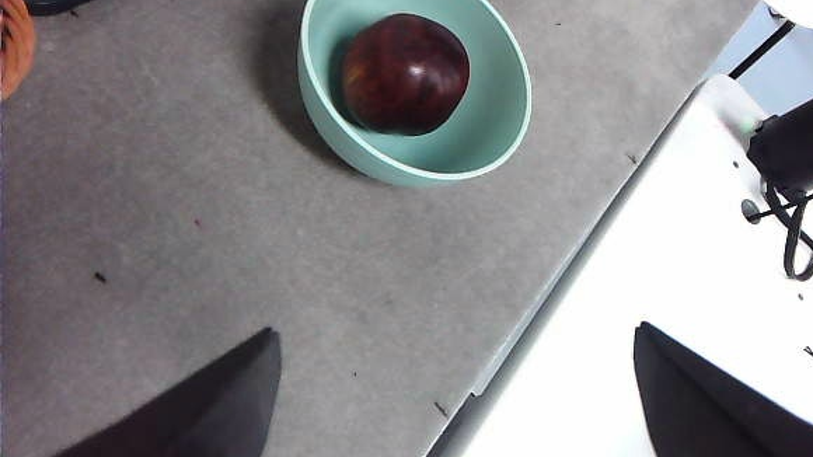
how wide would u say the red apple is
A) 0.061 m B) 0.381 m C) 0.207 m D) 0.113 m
A
